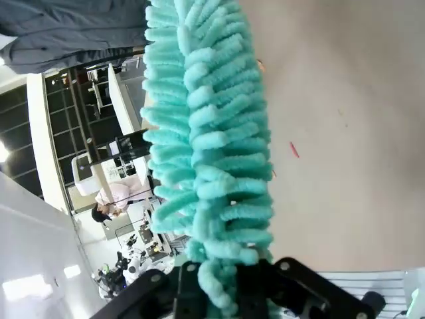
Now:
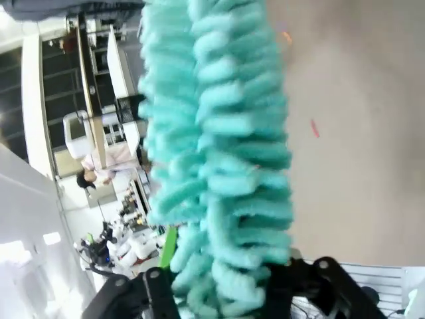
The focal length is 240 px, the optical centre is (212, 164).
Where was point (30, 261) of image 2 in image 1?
[51, 294]
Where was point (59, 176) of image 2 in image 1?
[74, 211]
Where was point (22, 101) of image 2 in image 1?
[31, 139]
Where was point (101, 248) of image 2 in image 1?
[118, 277]
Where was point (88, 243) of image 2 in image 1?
[105, 273]
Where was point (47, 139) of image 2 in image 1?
[59, 174]
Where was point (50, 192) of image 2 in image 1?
[66, 226]
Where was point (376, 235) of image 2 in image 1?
[363, 243]
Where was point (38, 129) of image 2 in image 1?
[50, 165]
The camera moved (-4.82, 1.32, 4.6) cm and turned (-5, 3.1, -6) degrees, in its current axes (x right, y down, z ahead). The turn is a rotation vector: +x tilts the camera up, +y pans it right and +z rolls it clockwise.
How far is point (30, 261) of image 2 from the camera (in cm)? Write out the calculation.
In image 1: (51, 294)
Lens distortion: too large to triangulate
Estimated depth ~ 234.4 cm
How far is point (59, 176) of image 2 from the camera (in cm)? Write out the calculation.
In image 1: (74, 211)
Lens distortion: too large to triangulate
Estimated depth ~ 503.3 cm
